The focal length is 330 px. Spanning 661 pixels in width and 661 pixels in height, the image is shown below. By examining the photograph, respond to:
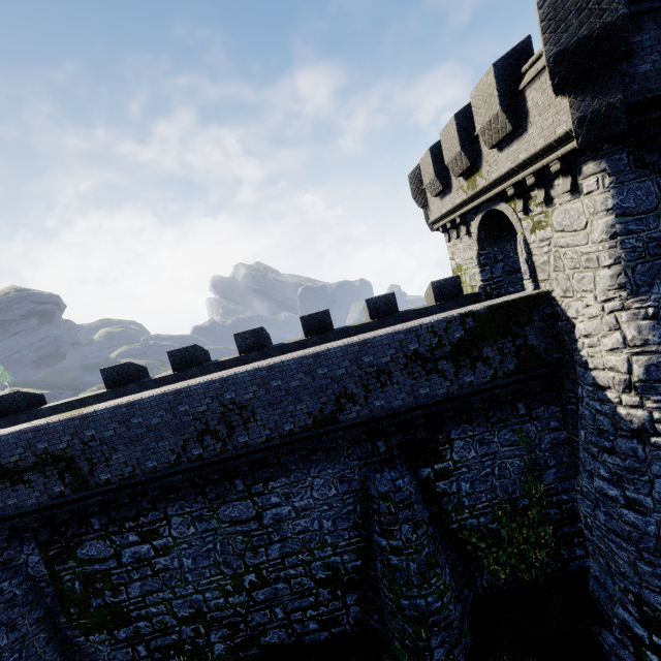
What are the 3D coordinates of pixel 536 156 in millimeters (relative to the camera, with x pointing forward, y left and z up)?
(9008, -5616, 4743)

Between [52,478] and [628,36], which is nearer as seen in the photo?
[628,36]

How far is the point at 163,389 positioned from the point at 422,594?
10.2m

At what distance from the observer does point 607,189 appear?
7.84 meters

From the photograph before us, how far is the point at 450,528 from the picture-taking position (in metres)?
11.7

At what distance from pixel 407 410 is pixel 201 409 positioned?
6.56 m

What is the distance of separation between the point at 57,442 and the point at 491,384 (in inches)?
545

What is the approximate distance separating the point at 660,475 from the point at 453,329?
234 inches

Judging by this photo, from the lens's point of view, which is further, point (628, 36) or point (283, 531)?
point (283, 531)

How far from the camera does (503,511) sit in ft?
38.1

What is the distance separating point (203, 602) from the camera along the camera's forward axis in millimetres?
11602

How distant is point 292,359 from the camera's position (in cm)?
1039

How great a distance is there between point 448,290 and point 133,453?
13493mm

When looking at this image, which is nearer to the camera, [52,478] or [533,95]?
[533,95]

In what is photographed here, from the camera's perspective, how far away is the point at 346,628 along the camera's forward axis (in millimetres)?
11930

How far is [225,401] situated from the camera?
10430mm

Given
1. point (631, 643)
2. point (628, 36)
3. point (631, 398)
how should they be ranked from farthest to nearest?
point (631, 643) → point (631, 398) → point (628, 36)

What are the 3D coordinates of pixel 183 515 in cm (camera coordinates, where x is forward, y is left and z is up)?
(1127, 502, -632)

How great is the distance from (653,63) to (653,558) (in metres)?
11.6

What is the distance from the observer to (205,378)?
35.0 feet

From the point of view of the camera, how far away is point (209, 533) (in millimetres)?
11359

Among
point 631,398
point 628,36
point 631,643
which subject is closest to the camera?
point 628,36

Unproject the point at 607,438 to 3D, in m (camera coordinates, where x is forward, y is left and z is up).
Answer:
(8.93, -7.49, -2.92)
